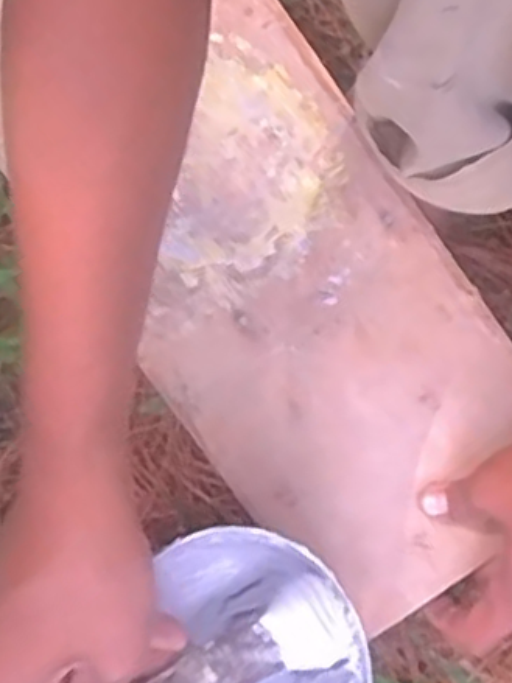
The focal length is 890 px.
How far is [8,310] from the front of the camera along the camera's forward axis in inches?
22.10

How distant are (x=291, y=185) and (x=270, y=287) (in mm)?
62

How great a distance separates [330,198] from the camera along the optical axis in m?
0.52

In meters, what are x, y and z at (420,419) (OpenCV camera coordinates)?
(0.093, 0.041, 0.527)

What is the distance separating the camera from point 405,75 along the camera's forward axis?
314 mm

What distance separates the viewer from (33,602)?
1.201 ft

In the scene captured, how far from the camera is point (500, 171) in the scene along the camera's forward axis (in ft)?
1.54

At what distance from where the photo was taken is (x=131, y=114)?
33.6 centimetres

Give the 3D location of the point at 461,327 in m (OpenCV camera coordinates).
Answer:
(0.117, -0.011, 0.523)

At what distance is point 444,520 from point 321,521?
0.07m

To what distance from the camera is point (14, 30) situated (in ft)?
1.04

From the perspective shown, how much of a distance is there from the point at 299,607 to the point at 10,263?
26.8 cm

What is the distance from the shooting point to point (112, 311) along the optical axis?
358mm

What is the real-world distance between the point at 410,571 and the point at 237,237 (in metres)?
0.21

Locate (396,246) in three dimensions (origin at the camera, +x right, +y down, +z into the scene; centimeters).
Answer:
(8.1, -5.7, 52.2)

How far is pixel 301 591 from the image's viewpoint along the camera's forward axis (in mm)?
473

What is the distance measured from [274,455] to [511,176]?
0.688 ft
